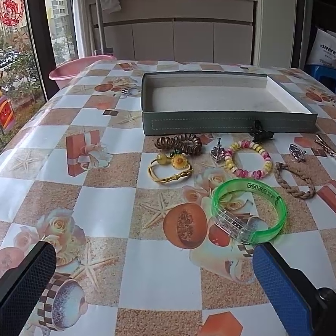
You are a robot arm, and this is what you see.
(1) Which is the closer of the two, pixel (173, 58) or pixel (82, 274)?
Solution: pixel (82, 274)
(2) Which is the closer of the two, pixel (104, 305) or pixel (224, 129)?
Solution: pixel (104, 305)
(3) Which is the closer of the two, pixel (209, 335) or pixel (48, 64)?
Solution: pixel (209, 335)
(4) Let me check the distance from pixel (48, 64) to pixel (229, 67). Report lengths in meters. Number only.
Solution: 1.07
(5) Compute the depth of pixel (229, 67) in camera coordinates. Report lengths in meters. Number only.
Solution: 0.65
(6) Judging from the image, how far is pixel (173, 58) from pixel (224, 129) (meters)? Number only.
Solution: 1.47
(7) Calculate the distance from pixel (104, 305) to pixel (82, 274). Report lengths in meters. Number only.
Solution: 0.03
